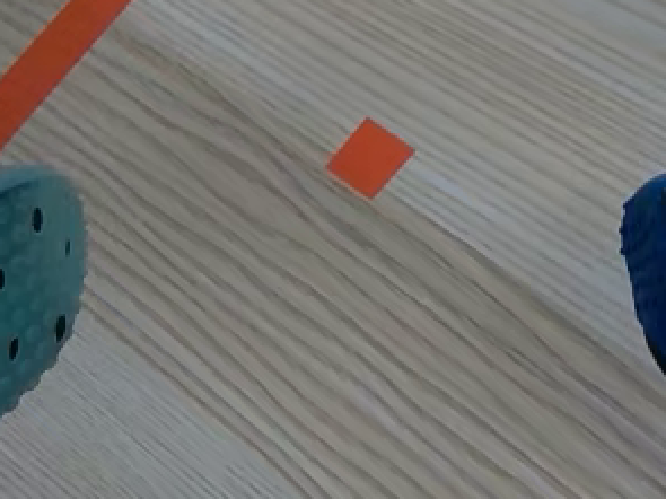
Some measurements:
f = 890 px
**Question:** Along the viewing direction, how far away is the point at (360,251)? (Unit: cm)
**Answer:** about 25.7 cm

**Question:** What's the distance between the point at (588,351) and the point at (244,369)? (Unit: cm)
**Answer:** about 9.5 cm

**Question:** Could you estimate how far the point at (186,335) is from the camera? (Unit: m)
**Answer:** about 0.264 m

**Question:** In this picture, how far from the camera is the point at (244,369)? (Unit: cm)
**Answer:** about 25.6 cm

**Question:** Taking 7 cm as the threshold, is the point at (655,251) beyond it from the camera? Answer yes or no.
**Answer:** yes

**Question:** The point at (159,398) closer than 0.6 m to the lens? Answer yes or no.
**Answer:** yes

